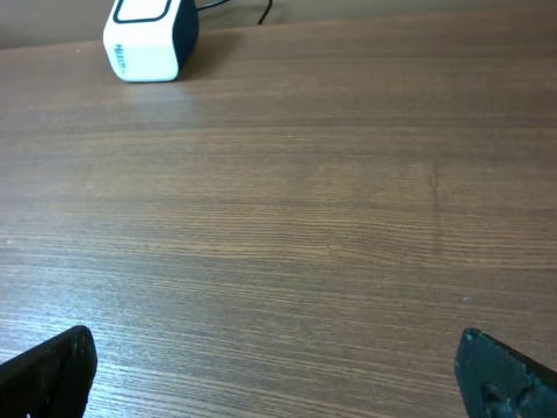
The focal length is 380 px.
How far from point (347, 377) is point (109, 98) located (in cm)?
41.1

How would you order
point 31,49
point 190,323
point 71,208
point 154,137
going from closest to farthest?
point 190,323 < point 71,208 < point 154,137 < point 31,49

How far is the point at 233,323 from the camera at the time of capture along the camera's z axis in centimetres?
24.2

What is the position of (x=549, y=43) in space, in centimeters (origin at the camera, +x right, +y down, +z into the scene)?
(29.2, -17.8, 40.2)

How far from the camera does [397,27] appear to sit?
0.47 metres

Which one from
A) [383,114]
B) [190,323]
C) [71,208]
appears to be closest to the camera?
[190,323]

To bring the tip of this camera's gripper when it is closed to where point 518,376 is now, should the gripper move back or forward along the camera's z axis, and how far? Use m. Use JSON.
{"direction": "back", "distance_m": 0.023}

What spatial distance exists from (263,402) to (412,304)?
106 mm

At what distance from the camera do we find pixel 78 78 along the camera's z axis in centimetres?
49.6

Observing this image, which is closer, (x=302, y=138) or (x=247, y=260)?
(x=247, y=260)

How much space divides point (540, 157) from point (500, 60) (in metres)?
0.15

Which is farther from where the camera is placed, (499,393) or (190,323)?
(190,323)

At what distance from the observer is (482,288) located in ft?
0.77

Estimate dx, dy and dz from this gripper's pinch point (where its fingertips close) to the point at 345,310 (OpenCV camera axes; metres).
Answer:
(0.043, 0.029, 0.143)

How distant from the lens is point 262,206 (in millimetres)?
304

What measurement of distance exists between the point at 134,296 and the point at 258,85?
0.27 m

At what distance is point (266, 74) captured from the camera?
43.6 centimetres

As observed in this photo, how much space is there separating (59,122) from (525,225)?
0.47 meters

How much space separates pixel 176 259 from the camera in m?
0.28

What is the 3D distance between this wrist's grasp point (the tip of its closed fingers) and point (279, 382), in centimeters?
13.6

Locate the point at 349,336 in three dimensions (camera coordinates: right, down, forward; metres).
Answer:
(0.043, 0.076, 0.227)

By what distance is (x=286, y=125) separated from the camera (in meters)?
0.37

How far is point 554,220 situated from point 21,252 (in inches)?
16.00

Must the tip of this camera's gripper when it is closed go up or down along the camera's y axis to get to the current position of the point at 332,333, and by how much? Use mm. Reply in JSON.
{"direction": "down", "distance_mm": 41}

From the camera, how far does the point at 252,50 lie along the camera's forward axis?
481 millimetres

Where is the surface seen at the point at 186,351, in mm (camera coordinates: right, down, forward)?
(-58, 89, 234)

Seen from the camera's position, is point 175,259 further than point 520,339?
Yes
